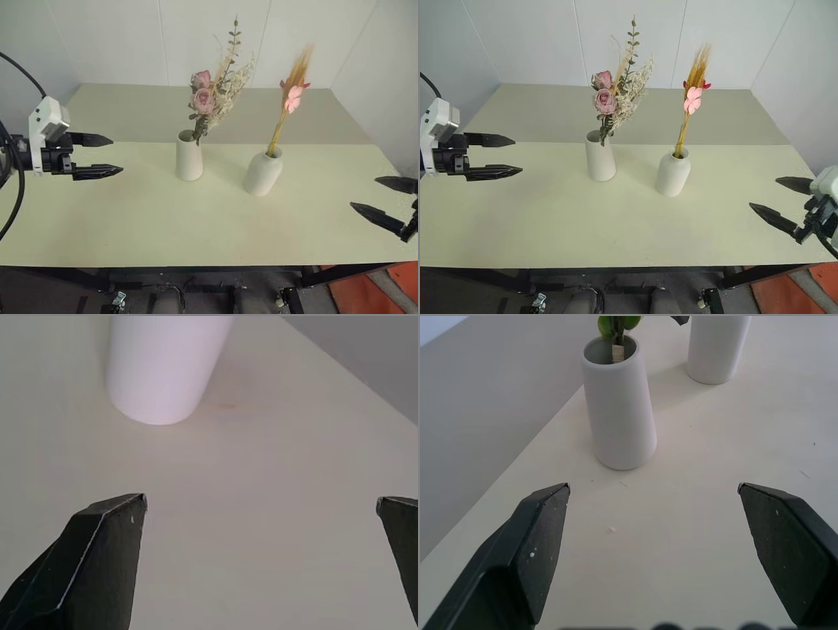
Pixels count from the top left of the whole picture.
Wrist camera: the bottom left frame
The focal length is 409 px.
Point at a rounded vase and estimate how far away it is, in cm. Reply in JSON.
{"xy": [168, 323], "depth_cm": 23.7}
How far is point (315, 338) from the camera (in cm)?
46.0
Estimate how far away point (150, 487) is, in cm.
29.2
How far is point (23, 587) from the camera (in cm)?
6.2
